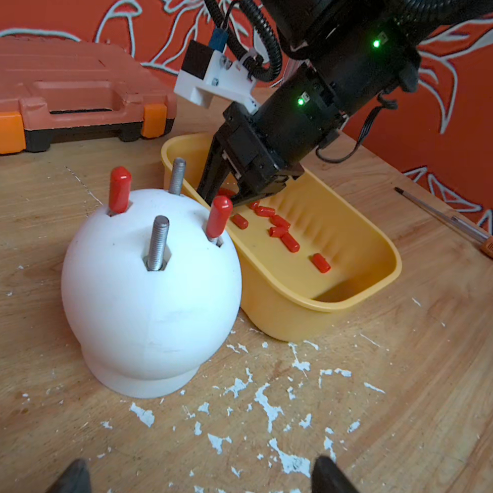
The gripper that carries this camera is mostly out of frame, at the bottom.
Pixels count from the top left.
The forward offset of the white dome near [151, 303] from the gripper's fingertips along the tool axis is 0.091 m.
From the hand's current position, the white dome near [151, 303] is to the left.
